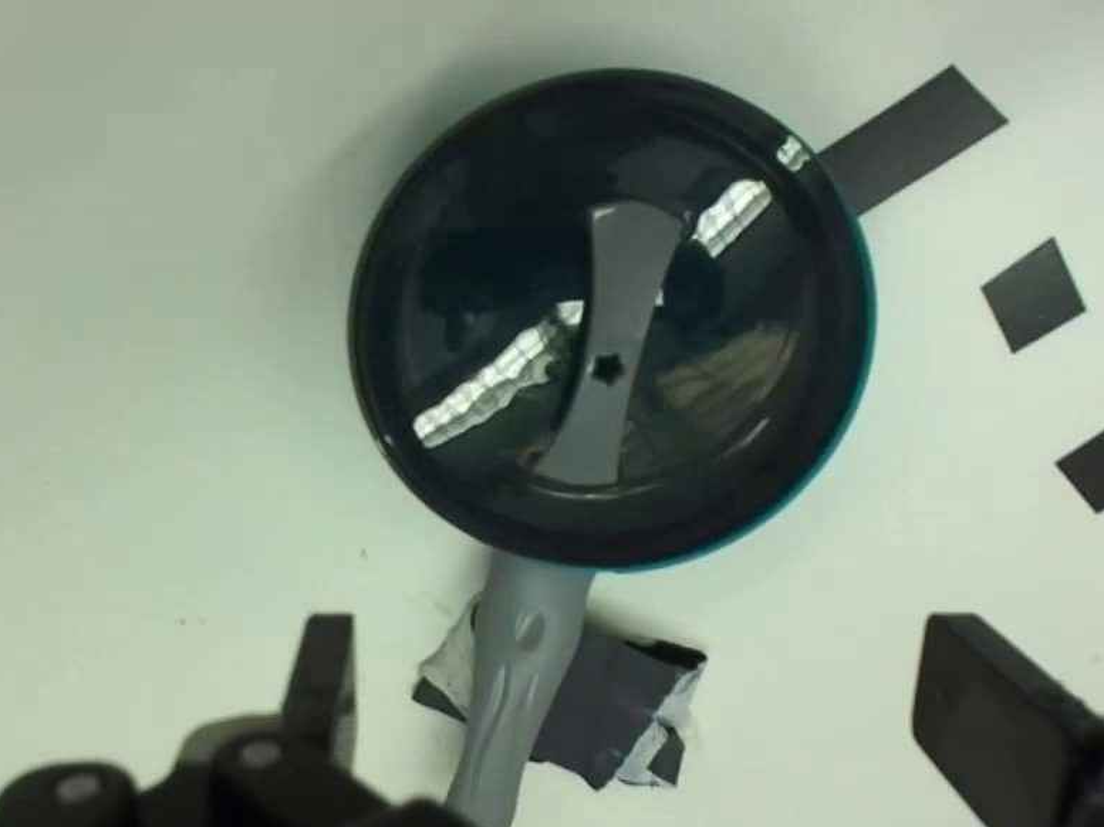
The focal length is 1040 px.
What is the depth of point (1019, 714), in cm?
13.0
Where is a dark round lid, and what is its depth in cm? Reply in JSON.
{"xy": [608, 319], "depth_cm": 21.5}
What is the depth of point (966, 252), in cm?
24.2
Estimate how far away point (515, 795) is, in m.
0.299
